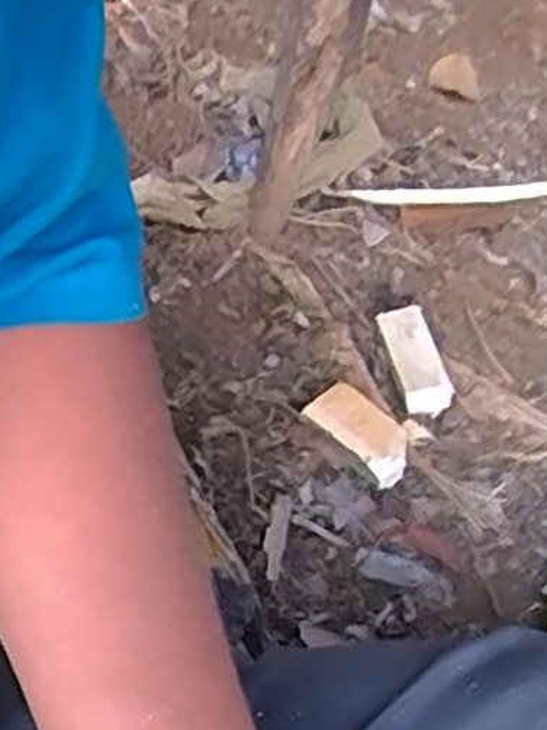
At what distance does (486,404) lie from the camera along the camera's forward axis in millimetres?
846

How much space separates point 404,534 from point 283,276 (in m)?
0.26

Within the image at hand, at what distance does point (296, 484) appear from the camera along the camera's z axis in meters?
0.70

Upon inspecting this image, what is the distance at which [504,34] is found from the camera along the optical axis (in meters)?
1.62

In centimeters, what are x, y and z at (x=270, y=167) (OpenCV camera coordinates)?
(-0.3, -16.5, 85.1)

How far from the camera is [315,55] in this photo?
0.80 meters

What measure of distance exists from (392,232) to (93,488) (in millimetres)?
759

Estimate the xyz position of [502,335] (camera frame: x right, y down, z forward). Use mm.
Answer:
(217, -26, 927)

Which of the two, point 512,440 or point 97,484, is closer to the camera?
point 97,484

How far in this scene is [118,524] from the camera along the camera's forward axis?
27.2cm

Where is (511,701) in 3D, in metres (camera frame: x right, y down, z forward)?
(0.096, 0.134, 0.372)

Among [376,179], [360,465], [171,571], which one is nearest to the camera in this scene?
[171,571]

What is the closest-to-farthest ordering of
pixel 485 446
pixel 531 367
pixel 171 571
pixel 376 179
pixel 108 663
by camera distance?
1. pixel 108 663
2. pixel 171 571
3. pixel 485 446
4. pixel 531 367
5. pixel 376 179

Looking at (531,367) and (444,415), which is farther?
(531,367)

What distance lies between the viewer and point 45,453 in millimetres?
276

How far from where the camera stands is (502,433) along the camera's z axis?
83.3 centimetres

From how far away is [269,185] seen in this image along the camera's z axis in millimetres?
861

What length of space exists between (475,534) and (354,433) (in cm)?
12.3

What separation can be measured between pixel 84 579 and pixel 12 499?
0.03 meters

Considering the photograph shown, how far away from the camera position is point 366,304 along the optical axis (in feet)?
2.92

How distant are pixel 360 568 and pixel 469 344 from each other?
0.914ft

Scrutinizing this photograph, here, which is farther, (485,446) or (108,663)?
(485,446)

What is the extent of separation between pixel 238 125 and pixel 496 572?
1.600 feet
